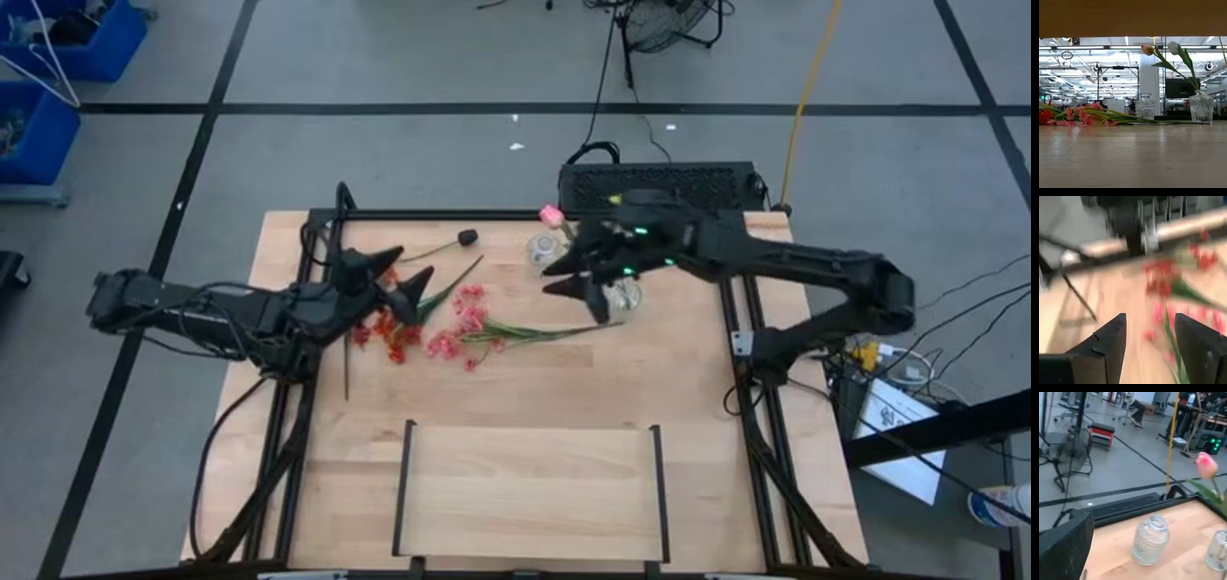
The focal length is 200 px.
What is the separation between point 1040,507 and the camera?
1737mm

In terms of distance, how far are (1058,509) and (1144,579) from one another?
1.518 meters

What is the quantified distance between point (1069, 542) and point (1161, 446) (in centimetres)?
433.2

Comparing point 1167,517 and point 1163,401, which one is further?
point 1163,401

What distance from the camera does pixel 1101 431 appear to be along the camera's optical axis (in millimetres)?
3162

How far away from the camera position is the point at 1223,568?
475 millimetres

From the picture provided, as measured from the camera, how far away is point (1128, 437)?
163.29 inches

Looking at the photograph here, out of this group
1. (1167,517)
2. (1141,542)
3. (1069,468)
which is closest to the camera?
(1141,542)

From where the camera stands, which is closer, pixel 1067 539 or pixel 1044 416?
pixel 1067 539

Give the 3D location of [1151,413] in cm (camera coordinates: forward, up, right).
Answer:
(551.0, 202.7, 53.2)

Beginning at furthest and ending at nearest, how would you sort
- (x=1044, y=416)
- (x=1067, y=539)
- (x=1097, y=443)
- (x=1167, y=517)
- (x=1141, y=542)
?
(x=1097, y=443), (x=1044, y=416), (x=1167, y=517), (x=1141, y=542), (x=1067, y=539)

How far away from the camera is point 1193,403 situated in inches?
151.10

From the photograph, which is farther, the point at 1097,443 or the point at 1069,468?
the point at 1097,443

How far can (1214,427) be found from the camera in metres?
4.604

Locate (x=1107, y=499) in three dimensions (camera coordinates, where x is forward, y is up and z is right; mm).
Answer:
(2088, -135, -266)

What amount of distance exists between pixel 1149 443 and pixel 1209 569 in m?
3.906

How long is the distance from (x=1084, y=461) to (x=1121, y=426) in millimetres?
2810

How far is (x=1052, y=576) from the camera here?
0.234 feet

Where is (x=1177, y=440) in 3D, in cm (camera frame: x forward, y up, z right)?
(443.8, 103.9, 101.5)

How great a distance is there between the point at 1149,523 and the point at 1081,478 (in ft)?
6.529

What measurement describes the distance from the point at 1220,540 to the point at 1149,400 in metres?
5.411

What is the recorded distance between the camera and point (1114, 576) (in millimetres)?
391

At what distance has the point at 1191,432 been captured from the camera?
433.5 centimetres
